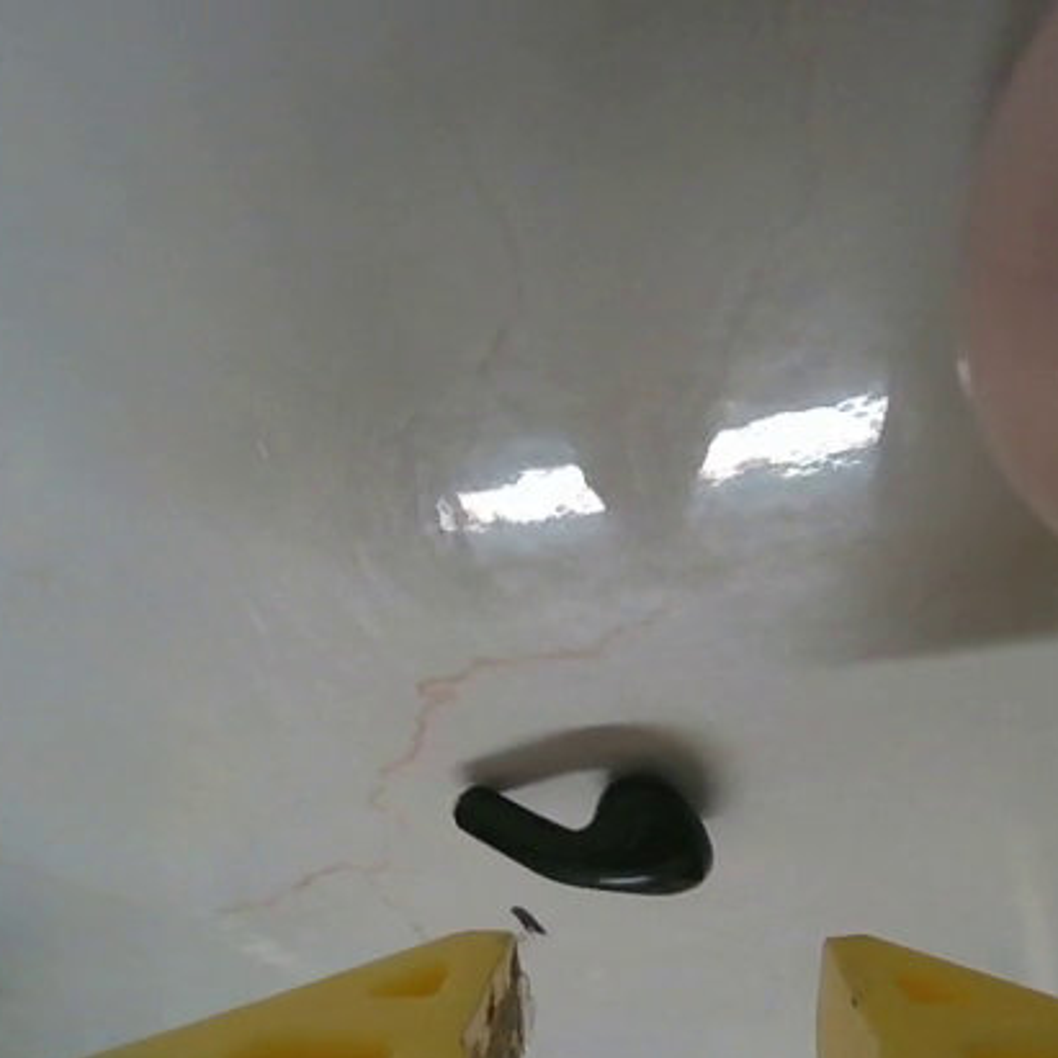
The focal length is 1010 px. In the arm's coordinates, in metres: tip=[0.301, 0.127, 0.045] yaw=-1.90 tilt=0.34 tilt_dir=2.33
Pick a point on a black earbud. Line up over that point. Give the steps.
Black earbud: at (598, 830)
Where the gripper would land: (711, 741)
Gap right in the image ≈ -0.013 m
Gap up in the image ≈ -0.010 m
Image right, in the arm's axes = (cos(yaw), sin(yaw)) = (cos(-1.90), sin(-1.90)) = (-0.323, -0.946)
Image up, in the arm's axes = (-sin(yaw), cos(yaw)) = (0.946, -0.323)
Move = gap right × image right + gap up × image up = -0.013 × (-0.323, -0.946) + (-0.010) × (0.946, -0.323) = (-0.005, 0.016) m
New position = tip + move = (0.301, 0.127) + (-0.005, 0.016) = (0.296, 0.143) m
Distance to move = √((-0.005)² + 0.016²) = 0.017 m
Lined up before moving (within 0.02 m)? 0.017 < 0.02, so yes
